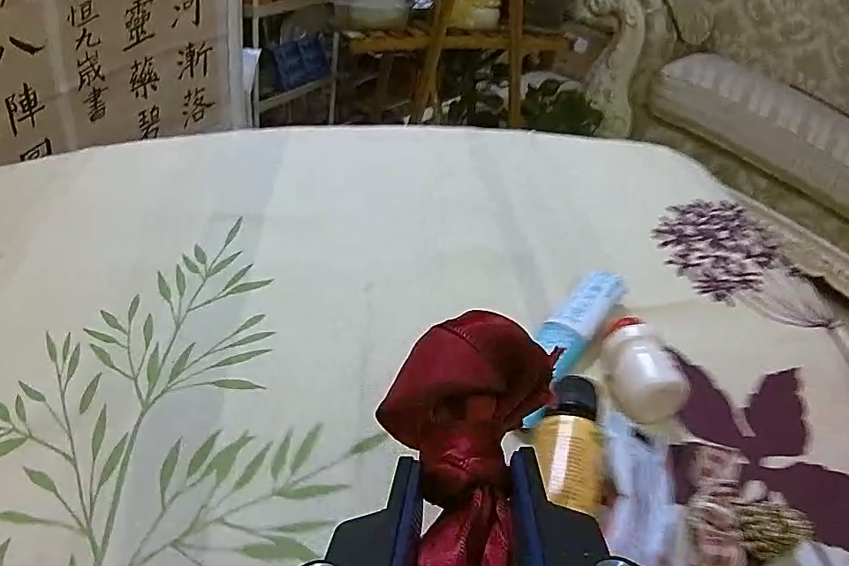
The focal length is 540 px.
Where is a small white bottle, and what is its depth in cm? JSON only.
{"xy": [646, 381], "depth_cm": 18.7}
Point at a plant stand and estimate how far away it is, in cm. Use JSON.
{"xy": [519, 42], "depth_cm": 110.1}
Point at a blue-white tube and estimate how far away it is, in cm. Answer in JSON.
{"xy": [597, 293], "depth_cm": 23.2}
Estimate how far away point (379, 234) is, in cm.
26.3
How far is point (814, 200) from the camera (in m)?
1.263
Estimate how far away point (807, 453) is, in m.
0.196
